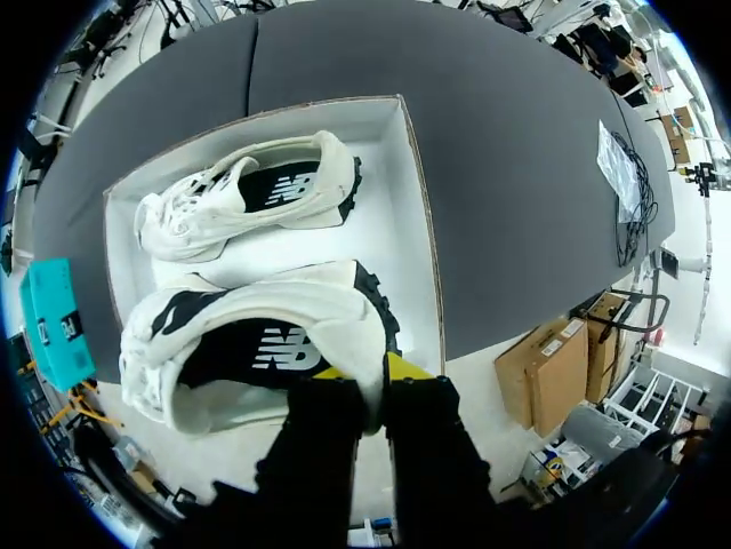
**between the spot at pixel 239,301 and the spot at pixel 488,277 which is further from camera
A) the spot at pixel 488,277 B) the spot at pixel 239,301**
A

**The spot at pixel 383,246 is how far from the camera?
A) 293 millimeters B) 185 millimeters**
A

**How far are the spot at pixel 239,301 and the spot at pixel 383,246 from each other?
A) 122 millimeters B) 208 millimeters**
B

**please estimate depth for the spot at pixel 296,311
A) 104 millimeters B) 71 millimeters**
A

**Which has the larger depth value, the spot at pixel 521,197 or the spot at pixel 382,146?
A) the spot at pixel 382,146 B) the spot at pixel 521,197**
B

